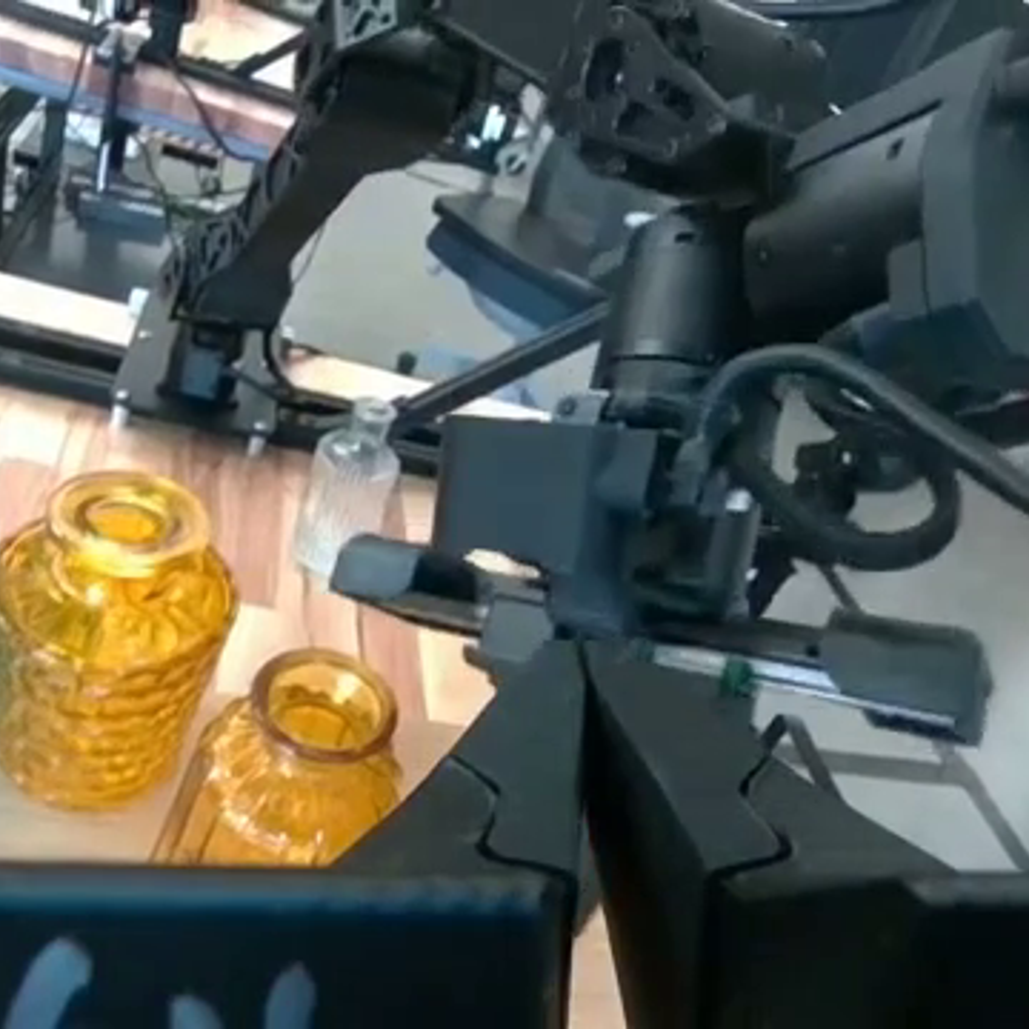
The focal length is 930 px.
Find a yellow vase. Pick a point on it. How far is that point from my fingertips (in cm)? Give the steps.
Where the fingertips would meet: at (589, 684), depth: about 11.0 cm
Yellow vase: at (107, 584), depth: about 26.9 cm
Forward = object depth - fingertip depth = 26.9 - 11.0 = 15.9 cm
Right of the fingertips: about -12.5 cm
Down from the fingertips: about -0.1 cm
Straight-line distance = sqrt(forward^2 + right^2 + down^2) = sqrt(15.9^2 + (-12.5)^2 + (-0.1)^2) = 20.2 cm
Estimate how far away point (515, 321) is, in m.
2.42
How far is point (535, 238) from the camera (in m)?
2.49
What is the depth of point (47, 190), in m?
2.73
